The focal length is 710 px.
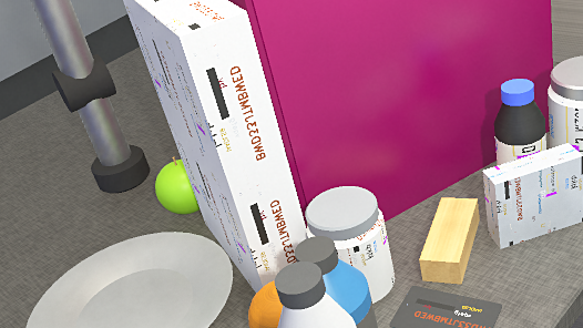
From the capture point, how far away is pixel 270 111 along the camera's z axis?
57.8cm

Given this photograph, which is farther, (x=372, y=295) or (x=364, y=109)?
(x=364, y=109)

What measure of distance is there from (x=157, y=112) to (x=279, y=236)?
0.531 metres

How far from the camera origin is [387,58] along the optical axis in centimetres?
66.7

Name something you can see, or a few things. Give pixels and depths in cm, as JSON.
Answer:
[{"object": "block", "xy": [450, 241], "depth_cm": 65.5}, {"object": "box", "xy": [534, 195], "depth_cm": 64.6}]

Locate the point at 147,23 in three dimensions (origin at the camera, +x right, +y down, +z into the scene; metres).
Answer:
(-0.122, -0.119, 0.613)

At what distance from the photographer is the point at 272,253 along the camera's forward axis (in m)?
0.636

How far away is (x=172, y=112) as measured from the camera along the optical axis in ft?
2.283

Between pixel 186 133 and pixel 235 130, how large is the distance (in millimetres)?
114

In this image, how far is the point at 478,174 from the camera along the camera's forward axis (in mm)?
779

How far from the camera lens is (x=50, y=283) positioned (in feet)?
2.600

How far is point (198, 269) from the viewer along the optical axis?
73.6cm

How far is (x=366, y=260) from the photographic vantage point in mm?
615

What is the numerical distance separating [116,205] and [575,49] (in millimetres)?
680

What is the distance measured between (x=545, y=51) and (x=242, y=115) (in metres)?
0.382

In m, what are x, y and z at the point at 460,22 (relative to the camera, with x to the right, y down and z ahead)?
(0.165, -0.138, 0.693)
